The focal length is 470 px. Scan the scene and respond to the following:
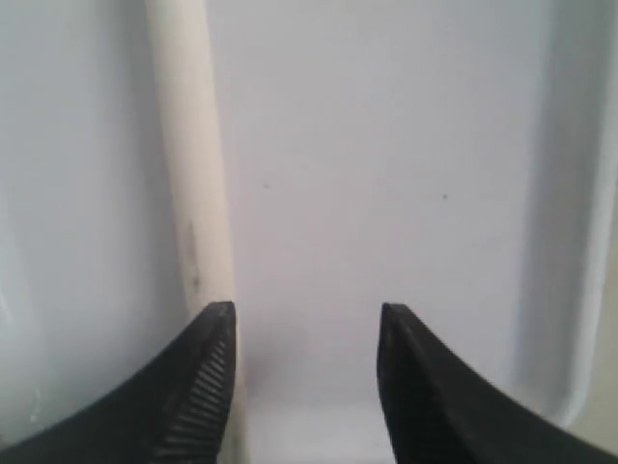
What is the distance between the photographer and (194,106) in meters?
0.14

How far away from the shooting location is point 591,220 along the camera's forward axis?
0.475ft

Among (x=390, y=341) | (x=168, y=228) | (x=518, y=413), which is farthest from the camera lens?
(x=168, y=228)

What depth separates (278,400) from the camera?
0.17 m

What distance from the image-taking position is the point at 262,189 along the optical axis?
14.5 centimetres

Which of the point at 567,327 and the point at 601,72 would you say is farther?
the point at 567,327

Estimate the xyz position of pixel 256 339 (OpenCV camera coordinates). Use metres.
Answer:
(-0.017, 0.044, 0.161)

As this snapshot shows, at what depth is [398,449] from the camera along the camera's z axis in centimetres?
10.2

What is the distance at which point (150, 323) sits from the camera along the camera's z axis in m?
0.16

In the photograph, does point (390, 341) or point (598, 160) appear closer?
point (390, 341)

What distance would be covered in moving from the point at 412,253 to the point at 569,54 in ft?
0.23

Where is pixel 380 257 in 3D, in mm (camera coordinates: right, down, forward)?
(24, 15, 152)

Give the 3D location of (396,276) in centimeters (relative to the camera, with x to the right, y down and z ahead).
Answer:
(2.9, 2.2, 15.4)

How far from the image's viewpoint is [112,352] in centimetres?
16.2

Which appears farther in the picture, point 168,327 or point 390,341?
point 168,327

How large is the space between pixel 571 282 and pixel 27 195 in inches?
6.72

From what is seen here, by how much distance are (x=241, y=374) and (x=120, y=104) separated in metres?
0.10

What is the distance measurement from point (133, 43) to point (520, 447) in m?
0.13

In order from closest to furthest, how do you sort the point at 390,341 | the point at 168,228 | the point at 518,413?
the point at 518,413 → the point at 390,341 → the point at 168,228

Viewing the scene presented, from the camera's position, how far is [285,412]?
0.17m

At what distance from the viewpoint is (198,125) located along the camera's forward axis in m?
0.14

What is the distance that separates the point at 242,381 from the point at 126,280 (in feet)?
0.17

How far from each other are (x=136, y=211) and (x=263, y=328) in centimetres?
5.6
